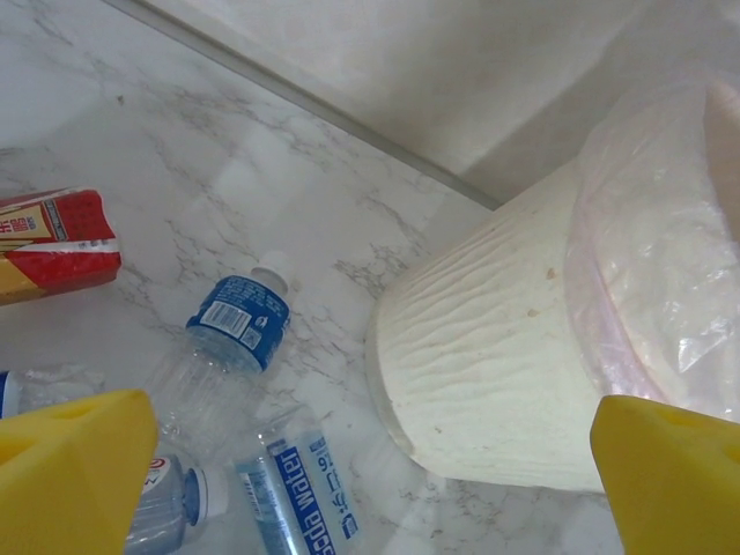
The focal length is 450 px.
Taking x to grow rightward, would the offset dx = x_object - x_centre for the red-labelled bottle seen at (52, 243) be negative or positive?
negative
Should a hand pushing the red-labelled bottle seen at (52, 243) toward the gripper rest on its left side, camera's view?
yes
